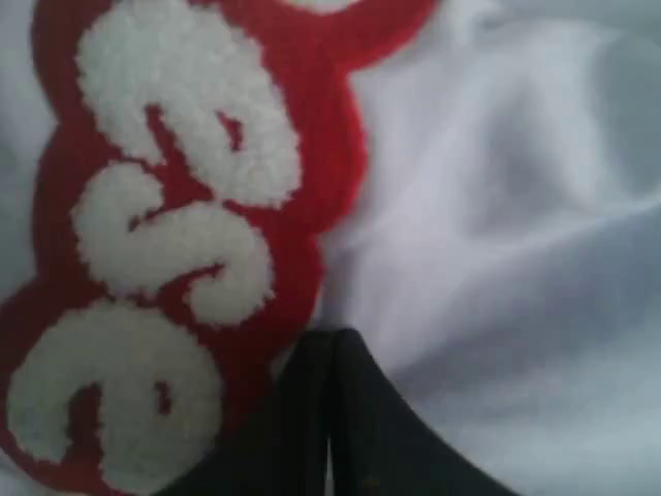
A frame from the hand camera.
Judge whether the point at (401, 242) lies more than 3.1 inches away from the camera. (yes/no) yes
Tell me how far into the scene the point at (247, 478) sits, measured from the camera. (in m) 0.063
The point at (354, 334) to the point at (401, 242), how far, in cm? 2.4
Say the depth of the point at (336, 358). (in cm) 10.2
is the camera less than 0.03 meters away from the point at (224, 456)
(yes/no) no
